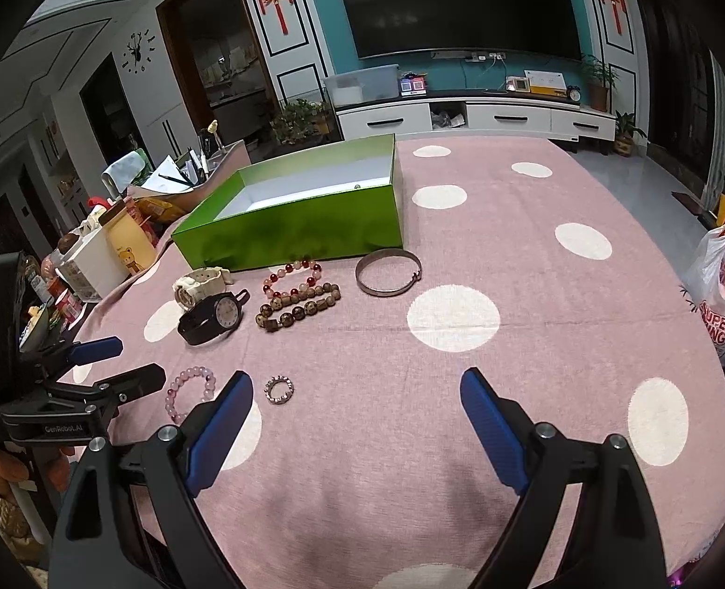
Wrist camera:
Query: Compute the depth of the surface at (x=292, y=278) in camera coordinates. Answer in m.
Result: 0.294m or so.
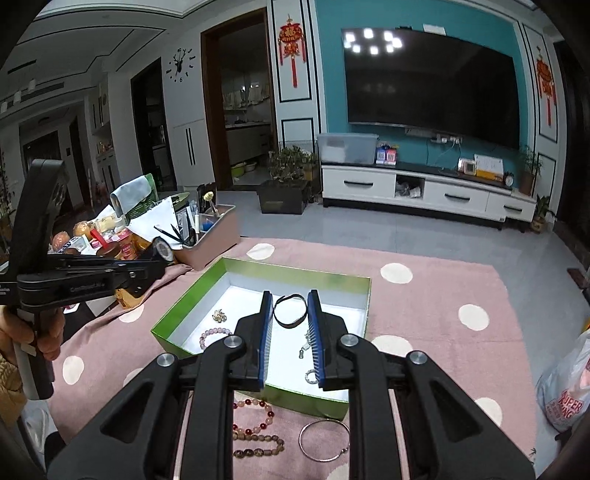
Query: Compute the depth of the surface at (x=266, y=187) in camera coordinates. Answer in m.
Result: 1.861m or so.
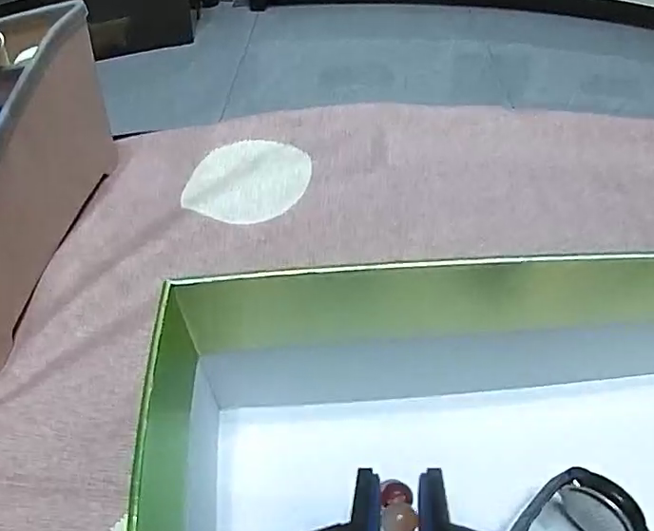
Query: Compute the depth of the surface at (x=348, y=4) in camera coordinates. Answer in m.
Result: 1.587m or so.
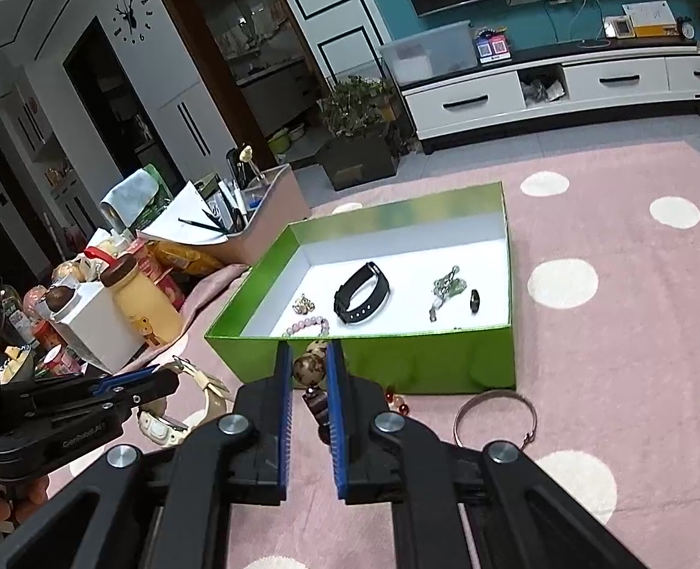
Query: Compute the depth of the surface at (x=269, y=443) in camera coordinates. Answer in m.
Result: 0.079m or so.
